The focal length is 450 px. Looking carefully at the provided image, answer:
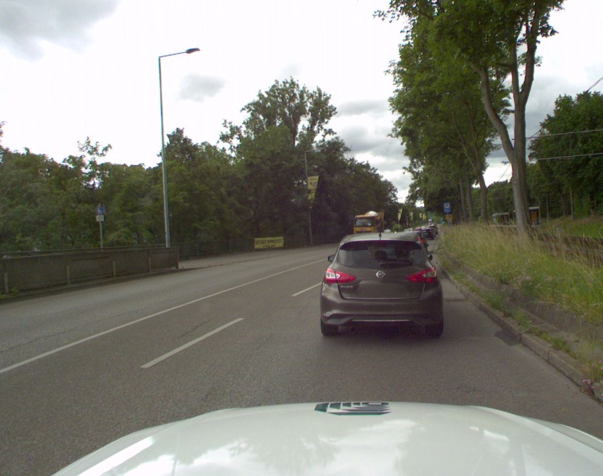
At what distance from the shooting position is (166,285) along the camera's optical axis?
14423mm

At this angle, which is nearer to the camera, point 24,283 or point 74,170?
point 24,283

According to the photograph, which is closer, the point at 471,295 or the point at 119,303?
the point at 471,295

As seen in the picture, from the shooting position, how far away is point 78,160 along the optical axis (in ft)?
104

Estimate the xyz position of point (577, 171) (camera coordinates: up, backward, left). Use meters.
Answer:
(6.55, -42.83, -27.69)

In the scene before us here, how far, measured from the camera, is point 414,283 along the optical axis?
19.7 ft

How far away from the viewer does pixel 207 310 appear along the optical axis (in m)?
9.34

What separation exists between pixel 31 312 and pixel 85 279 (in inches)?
195

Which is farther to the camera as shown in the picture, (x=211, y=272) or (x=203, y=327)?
(x=211, y=272)

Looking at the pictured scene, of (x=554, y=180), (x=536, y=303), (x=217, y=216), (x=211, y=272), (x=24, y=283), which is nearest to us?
(x=536, y=303)

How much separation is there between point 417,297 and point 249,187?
136ft

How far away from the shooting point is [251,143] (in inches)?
2097

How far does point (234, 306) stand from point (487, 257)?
5.81 meters

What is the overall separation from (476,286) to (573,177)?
40709 millimetres

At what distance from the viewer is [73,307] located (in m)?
10.4

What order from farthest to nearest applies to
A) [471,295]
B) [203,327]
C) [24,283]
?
1. [24,283]
2. [471,295]
3. [203,327]

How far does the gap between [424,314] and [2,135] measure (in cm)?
2235

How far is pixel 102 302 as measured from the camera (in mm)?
11203

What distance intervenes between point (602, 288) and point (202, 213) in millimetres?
31433

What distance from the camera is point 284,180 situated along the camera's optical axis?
153 feet

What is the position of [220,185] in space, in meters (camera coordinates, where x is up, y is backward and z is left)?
(4.19, -37.27, 6.35)

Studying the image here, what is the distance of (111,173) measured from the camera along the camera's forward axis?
3288 centimetres

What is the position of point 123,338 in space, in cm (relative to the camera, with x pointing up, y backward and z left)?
(-147, -707, 261)
